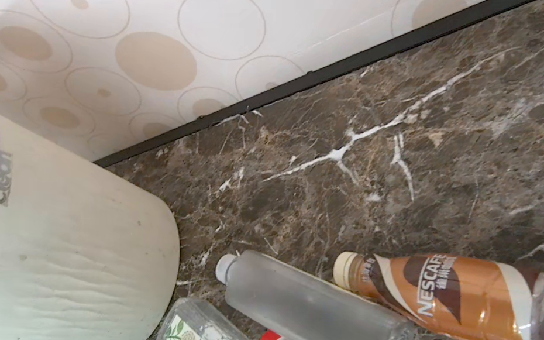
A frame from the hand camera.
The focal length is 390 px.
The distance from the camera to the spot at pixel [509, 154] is 34.1 cm.
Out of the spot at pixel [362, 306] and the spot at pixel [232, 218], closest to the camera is the spot at pixel [362, 306].
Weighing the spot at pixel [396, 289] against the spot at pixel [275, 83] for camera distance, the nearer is the spot at pixel [396, 289].
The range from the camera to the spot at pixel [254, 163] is 50.1 cm.
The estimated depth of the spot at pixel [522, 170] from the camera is 33.1 cm.
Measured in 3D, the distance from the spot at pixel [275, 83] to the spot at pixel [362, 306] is 33.0 cm.
